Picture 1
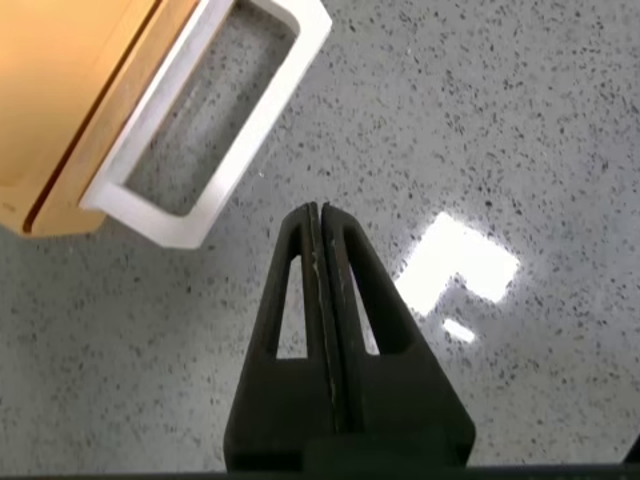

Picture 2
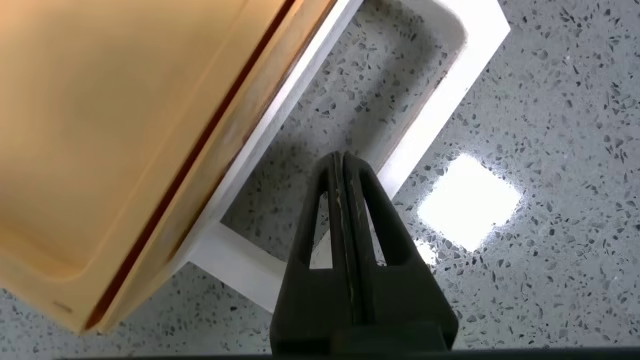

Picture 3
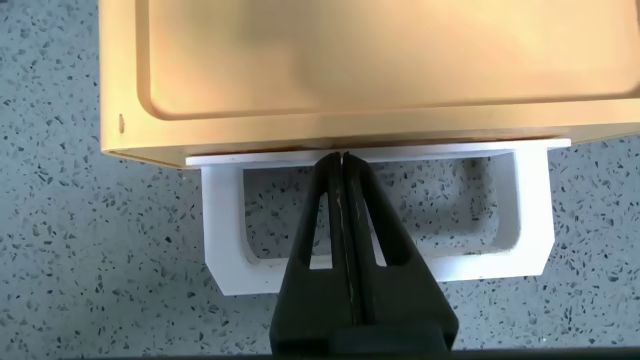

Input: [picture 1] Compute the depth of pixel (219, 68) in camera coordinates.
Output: About 249mm.
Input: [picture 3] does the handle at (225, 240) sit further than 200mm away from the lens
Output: No.
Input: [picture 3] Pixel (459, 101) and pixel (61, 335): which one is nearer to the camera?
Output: Pixel (459, 101).
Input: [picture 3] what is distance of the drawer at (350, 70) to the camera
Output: About 104mm.
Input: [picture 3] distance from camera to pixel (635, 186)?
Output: About 183mm.
